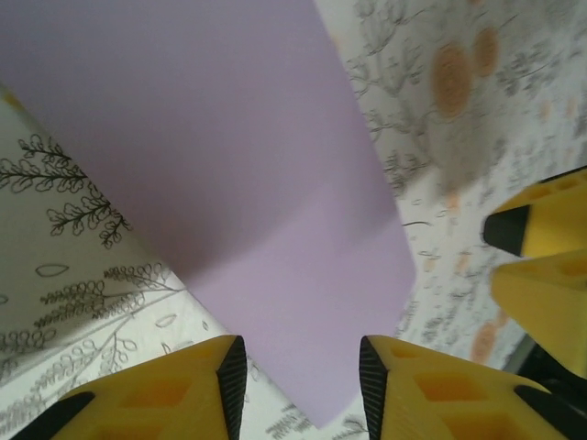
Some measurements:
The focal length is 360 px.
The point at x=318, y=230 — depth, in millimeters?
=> Looks like 151 millimeters.
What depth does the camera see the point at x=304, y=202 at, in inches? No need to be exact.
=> It's 6 inches away.
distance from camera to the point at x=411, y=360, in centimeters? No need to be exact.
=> Looks like 7 centimeters.
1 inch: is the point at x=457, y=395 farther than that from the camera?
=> Yes
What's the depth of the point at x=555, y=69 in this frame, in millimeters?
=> Depth: 278 millimeters.
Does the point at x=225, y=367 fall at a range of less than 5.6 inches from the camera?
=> Yes
